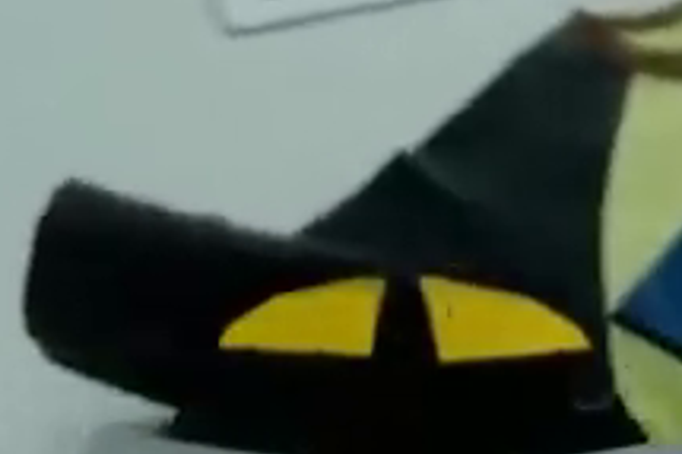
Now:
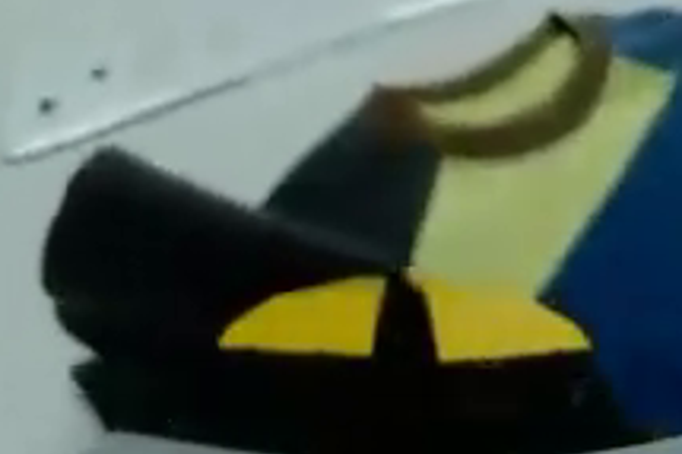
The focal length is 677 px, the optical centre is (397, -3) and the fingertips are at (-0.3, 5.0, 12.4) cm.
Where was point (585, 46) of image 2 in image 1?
out of view
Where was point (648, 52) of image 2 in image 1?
out of view
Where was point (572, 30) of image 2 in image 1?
out of view
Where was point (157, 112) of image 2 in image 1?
[374, 8]
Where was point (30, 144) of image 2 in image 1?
[251, 19]
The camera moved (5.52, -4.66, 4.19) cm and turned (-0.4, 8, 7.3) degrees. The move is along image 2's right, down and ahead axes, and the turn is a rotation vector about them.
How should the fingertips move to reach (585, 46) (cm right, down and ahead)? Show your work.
In image 1: out of view, so can't triangulate
Depth by eye ≈ 35.0 cm
Right of the camera ≈ 10.0 cm
Down from the camera ≈ 2.6 cm
Offset = (right, down, depth) − fingertips = (10.0, 2.6, 35.0) − (-0.3, 5.0, 12.4) = (10.3, -2.4, 22.6) cm
Between the fingers? no
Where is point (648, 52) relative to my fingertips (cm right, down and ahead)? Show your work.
In image 1: out of view, so can't triangulate
Depth by eye ≈ 35.3 cm
Right of the camera ≈ 13.8 cm
Down from the camera ≈ 3.0 cm
Offset = (right, down, depth) − fingertips = (13.8, 3.0, 35.3) − (-0.3, 5.0, 12.4) = (14.1, -2.0, 22.9) cm
Between the fingers? no
